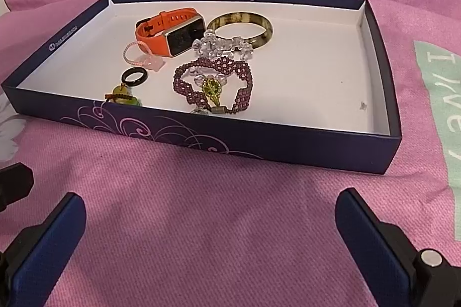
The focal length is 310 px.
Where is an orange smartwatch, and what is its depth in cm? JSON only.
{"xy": [169, 34], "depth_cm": 25.2}
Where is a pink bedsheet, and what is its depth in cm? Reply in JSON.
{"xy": [211, 288], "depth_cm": 12.4}
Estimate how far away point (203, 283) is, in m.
0.126
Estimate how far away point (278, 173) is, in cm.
16.5
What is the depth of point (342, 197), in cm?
10.4
